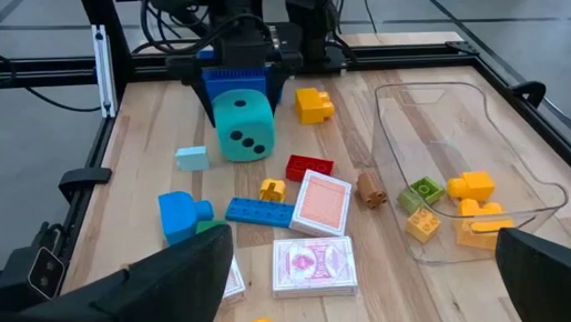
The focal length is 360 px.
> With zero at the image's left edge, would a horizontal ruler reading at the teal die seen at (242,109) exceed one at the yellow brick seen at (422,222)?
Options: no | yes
no
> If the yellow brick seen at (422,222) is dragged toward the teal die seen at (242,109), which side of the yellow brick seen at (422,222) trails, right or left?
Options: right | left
right
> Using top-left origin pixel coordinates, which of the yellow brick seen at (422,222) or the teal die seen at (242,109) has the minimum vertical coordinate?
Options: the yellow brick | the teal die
the teal die
